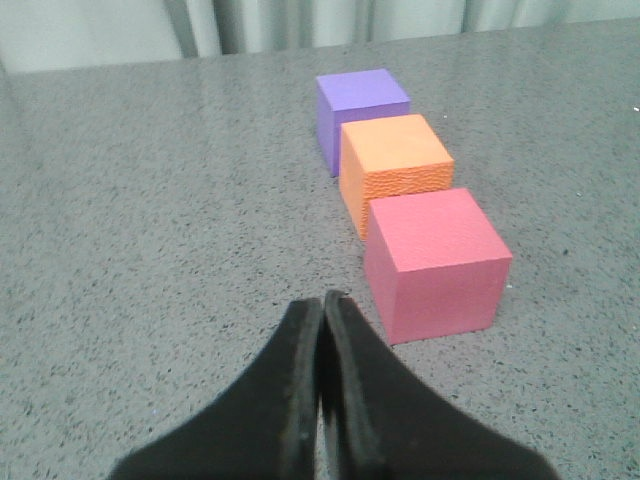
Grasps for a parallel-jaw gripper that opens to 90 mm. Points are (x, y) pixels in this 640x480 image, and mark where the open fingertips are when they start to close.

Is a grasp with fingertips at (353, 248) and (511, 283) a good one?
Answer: Yes

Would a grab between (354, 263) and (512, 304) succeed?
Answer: Yes

